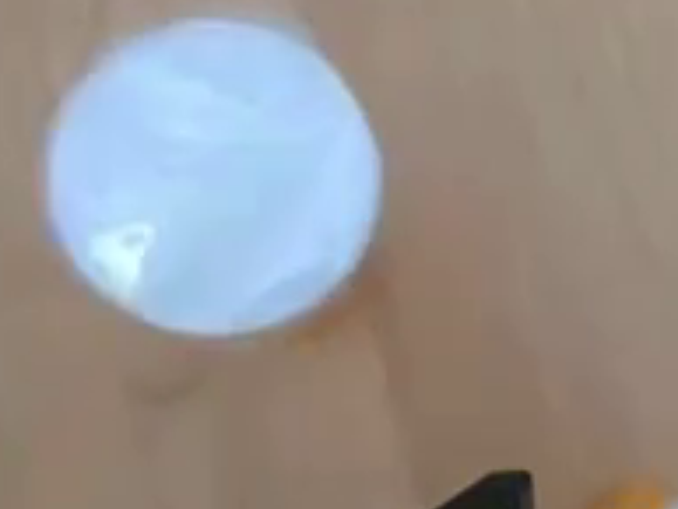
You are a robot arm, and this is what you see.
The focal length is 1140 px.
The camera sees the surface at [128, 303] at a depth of 7 in.
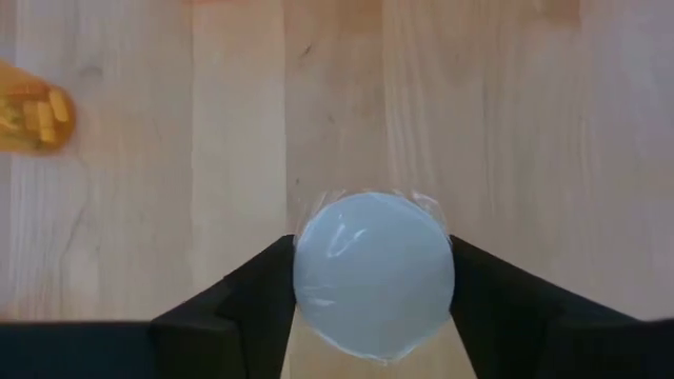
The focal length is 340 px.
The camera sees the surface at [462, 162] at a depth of 6 in.
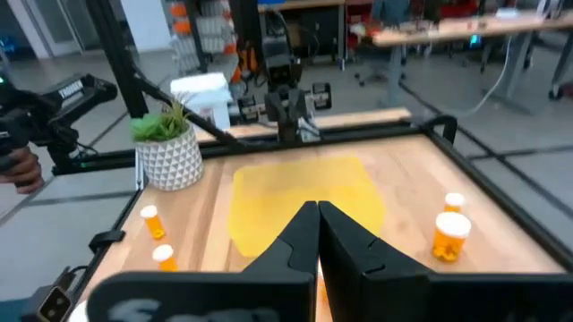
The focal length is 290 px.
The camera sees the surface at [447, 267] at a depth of 17 in.
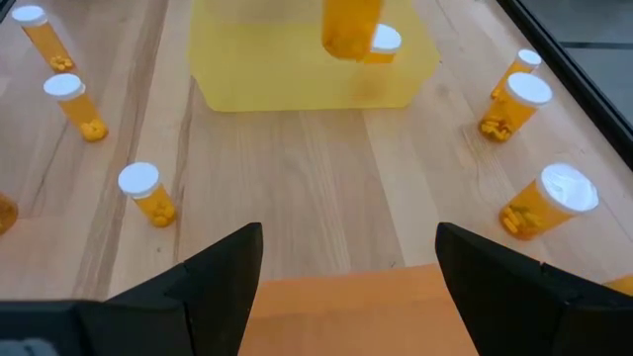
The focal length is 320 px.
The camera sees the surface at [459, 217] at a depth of 12 in.
